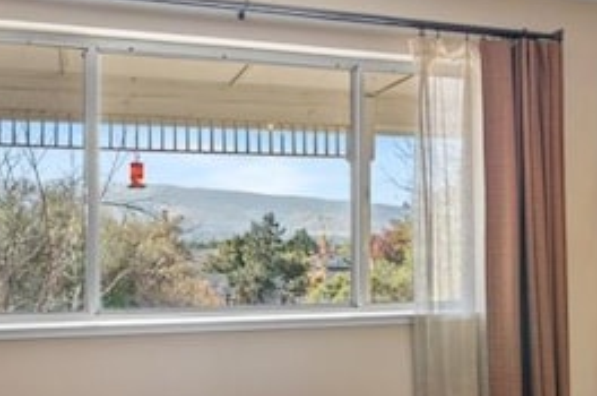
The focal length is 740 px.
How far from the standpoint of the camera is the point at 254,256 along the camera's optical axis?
3.47 metres

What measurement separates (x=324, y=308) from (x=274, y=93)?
3.43 feet

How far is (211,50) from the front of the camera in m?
3.42

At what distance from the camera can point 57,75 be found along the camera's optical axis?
3240 mm

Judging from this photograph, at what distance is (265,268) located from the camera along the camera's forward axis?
348 cm

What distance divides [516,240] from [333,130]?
1.03 metres

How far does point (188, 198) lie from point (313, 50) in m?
0.89

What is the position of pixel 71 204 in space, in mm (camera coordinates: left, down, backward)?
(973, 36, -3215)

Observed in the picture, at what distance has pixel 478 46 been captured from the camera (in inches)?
140

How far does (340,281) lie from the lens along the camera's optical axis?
3572 millimetres

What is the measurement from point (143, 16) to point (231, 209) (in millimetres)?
919

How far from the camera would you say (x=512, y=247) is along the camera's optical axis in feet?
11.4

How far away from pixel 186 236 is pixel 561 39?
2088 millimetres

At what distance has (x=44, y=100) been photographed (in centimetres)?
322

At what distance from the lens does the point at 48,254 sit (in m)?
3.18

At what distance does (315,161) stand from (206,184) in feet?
1.77

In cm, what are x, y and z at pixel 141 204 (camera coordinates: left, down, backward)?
(70, 4, -333)

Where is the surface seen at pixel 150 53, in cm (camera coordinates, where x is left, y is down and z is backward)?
(65, -63, -335)
